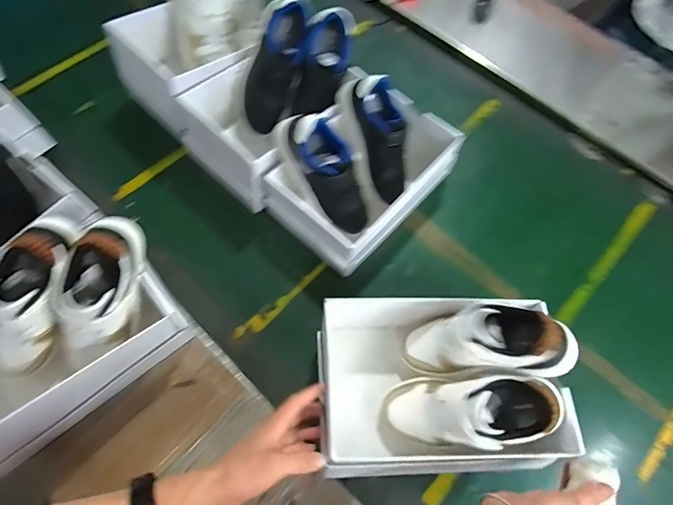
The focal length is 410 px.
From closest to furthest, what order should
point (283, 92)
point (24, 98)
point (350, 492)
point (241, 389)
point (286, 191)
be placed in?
point (350, 492)
point (241, 389)
point (286, 191)
point (283, 92)
point (24, 98)

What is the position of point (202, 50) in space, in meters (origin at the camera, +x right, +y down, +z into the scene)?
(-0.243, -0.368, 0.740)

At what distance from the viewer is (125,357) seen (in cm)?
50.9

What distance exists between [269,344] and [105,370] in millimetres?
216

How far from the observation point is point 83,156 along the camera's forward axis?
858 millimetres

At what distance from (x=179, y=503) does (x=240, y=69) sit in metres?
0.651

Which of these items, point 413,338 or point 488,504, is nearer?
point 488,504

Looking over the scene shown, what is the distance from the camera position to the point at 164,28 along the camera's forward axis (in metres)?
0.765

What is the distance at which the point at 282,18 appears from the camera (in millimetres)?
678

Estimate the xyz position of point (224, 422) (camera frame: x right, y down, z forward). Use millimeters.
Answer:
(-154, 235, 563)

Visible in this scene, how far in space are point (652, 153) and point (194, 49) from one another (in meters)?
1.093

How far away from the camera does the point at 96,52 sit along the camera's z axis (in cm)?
87.5

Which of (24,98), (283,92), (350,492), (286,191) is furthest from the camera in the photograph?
(24,98)

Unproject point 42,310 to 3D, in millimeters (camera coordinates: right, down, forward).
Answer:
(-341, 68, 470)

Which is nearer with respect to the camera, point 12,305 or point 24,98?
point 12,305

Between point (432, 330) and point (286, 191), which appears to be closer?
point (432, 330)

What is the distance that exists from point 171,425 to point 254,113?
1.753ft

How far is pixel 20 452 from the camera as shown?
503mm

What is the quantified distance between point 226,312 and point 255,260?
114 millimetres

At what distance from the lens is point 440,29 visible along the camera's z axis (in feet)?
2.990

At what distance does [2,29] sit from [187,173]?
0.670m

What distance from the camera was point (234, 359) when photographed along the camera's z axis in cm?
60.5

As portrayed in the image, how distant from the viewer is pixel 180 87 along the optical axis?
66.5 centimetres
